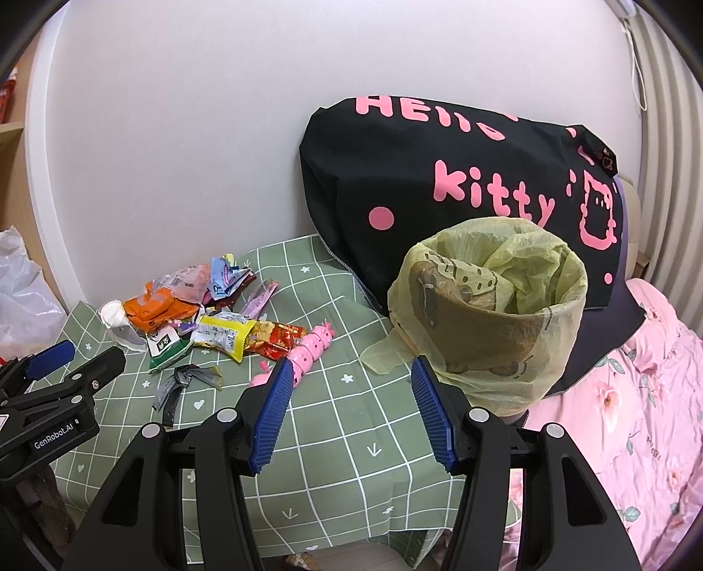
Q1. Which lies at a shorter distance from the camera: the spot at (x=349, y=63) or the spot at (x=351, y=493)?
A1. spot at (x=351, y=493)

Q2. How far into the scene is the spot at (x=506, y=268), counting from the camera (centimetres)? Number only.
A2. 30.1

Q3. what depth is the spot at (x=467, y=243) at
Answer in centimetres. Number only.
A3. 31.1

